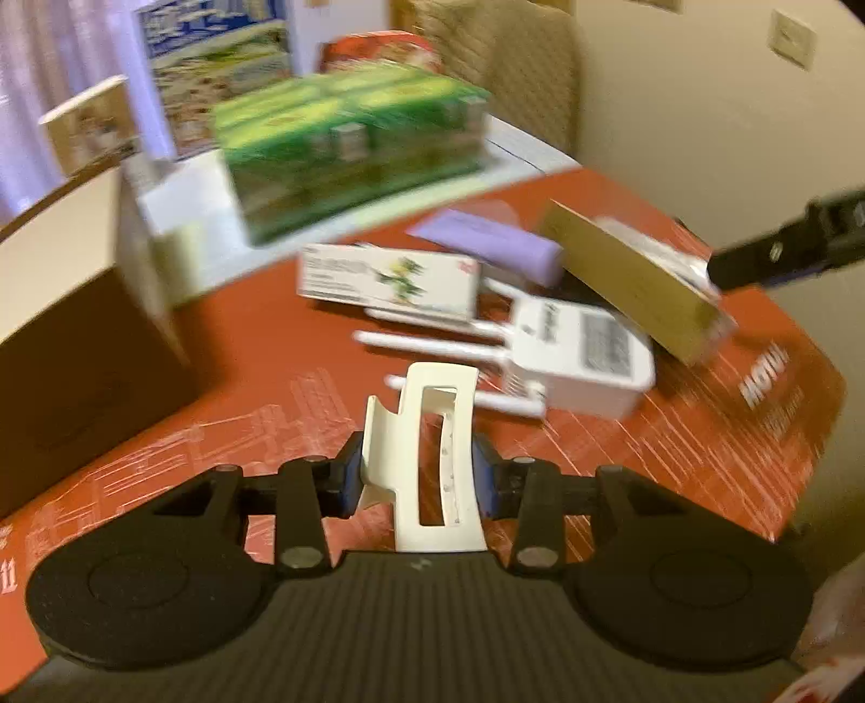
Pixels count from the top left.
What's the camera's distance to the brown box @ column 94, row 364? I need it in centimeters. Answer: 17.7 cm
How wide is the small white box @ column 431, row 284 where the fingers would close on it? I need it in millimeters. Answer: 39 mm
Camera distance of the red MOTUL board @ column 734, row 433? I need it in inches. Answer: 8.1 in
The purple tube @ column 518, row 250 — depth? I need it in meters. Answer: 0.243 m
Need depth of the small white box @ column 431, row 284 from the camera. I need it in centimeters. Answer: 24.7 cm
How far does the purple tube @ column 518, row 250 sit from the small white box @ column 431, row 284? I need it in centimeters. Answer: 5.9 cm
